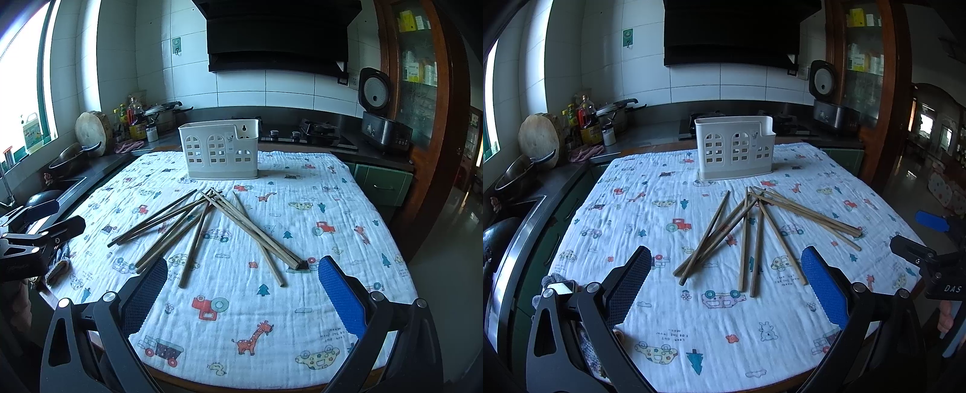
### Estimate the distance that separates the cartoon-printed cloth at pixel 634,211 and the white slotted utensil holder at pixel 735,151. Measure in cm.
26.5

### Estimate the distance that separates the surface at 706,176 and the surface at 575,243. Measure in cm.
34.3

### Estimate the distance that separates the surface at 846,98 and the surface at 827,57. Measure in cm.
38.8

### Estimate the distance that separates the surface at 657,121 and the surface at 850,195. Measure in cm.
116.4

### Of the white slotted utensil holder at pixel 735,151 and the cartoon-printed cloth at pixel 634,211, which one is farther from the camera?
white slotted utensil holder

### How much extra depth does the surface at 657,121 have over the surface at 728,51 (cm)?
19.5

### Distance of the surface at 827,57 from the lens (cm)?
101.5

